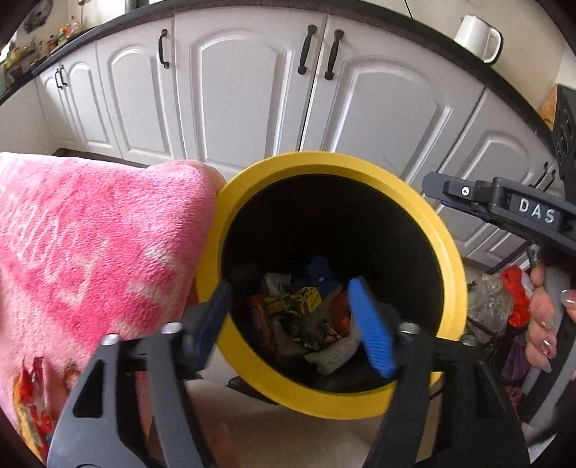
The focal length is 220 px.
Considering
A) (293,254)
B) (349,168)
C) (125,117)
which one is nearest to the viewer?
(349,168)

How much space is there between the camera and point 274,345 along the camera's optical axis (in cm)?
30.7

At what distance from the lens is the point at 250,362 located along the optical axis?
0.406 ft

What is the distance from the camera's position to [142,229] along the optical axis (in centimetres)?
11.4

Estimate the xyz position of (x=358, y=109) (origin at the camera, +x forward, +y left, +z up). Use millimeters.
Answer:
(457, -167, 294)

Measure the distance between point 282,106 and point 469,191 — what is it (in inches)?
19.94

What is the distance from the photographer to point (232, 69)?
43.5cm

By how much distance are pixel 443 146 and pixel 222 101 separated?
0.604 m

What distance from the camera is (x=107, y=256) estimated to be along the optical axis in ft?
0.327

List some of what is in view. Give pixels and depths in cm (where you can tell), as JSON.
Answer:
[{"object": "yellow bin", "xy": [325, 162], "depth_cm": 25.2}, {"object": "pink towel", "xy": [88, 235]}, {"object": "white kettle", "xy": [478, 35]}]

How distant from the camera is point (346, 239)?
34.1 cm

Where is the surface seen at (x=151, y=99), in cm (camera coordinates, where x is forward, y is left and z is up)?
(52.8, 44.1, 43.3)

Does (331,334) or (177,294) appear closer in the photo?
(177,294)

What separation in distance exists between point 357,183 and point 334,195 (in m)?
0.034

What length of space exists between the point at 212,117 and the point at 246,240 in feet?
1.635

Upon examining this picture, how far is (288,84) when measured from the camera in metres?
0.448

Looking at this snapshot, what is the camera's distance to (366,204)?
28.2 cm

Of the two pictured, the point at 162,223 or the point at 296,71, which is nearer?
the point at 162,223
